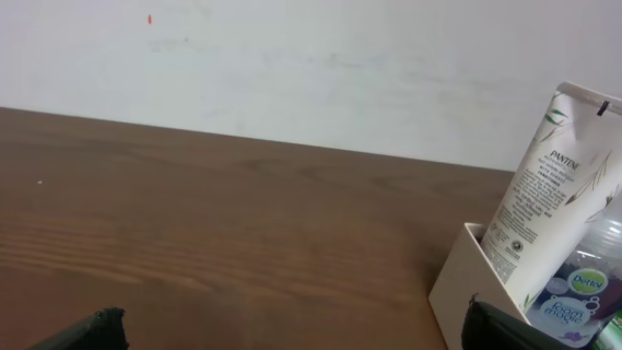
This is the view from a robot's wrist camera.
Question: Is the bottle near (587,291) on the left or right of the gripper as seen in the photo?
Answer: right

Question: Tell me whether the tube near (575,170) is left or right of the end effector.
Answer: right

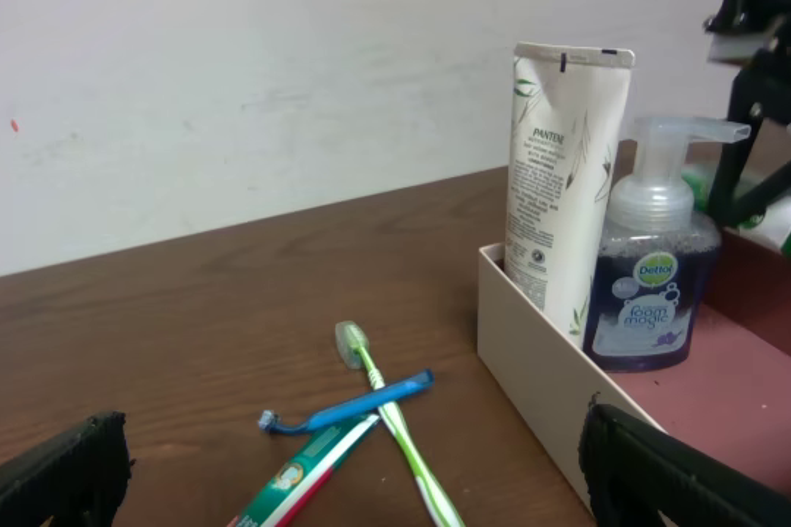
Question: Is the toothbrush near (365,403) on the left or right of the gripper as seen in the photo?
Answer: right

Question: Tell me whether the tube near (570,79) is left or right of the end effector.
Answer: right

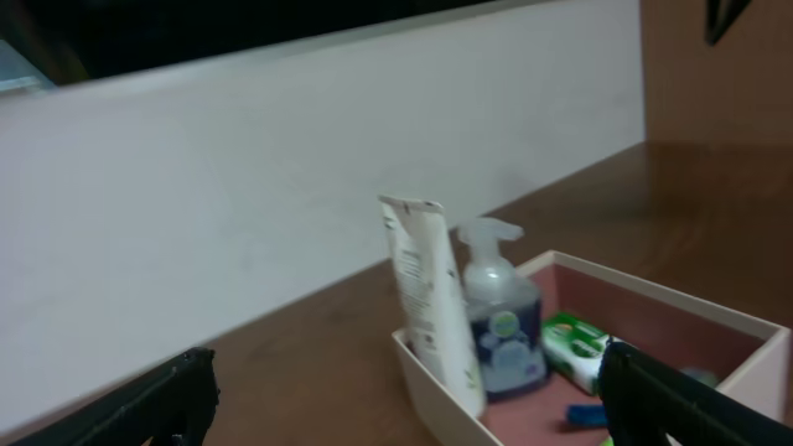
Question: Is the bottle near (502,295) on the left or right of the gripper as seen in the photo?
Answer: right

